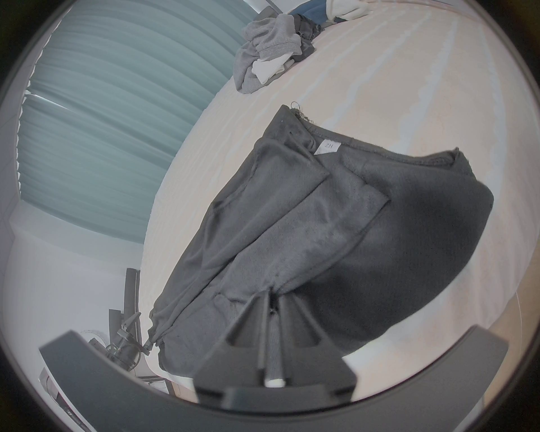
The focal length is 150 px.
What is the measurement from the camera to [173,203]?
1.636ft

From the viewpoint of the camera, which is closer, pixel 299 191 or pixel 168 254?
pixel 299 191

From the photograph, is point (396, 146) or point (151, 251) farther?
point (151, 251)

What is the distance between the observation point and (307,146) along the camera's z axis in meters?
0.132

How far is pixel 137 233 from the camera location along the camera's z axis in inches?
70.81

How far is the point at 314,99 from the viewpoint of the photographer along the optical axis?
156mm

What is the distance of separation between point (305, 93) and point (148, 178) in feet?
6.304

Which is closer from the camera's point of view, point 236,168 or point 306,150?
point 306,150

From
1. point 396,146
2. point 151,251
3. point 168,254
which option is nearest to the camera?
point 396,146

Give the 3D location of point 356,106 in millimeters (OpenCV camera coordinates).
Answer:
(89, -112, 113)

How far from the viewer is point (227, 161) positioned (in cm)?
25.6

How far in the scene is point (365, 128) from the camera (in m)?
0.103

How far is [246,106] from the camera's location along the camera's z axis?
0.986 ft

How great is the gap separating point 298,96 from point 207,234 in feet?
0.774

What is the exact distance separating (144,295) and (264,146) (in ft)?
3.355

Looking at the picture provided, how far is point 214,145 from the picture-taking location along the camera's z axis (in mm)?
349

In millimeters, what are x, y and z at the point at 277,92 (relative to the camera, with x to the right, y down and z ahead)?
(14, -238, 227)

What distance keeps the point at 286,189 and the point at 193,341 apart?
0.795 ft

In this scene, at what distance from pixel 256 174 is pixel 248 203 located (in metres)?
0.035

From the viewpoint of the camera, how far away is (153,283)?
47.6 centimetres

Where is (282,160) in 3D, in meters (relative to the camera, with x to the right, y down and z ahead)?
(0.012, -0.052, 0.131)

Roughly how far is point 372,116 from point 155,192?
6.926 feet

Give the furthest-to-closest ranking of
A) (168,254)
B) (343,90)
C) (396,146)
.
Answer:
(168,254), (343,90), (396,146)
